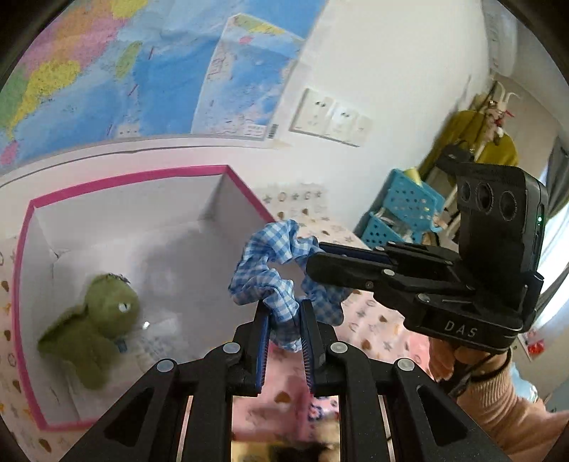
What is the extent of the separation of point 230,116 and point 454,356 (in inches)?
14.98

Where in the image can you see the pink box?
(21, 270)

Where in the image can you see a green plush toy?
(92,316)

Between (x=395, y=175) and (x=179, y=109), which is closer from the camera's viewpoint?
(x=179, y=109)

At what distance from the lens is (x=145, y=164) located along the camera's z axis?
0.238 metres

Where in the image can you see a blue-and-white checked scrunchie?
(274,263)

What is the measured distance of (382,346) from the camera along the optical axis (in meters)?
0.306

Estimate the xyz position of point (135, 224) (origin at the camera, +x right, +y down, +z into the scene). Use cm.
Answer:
(-21.4, -3.5, 25.8)

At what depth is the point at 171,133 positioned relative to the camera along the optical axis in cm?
23.3

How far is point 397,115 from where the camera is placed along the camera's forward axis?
0.493m

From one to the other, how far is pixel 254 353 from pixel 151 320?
7.83 inches

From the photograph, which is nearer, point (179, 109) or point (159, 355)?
point (159, 355)

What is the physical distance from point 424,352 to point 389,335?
0.330 ft

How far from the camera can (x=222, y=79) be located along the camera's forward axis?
0.702 ft

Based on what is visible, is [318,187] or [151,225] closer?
[151,225]

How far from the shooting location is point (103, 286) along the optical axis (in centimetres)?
15.4

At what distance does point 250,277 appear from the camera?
0.117m

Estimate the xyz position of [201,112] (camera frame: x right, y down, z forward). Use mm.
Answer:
(-112, -182, 237)

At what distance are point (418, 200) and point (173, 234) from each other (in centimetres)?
79.4

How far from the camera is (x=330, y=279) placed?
13.1 centimetres
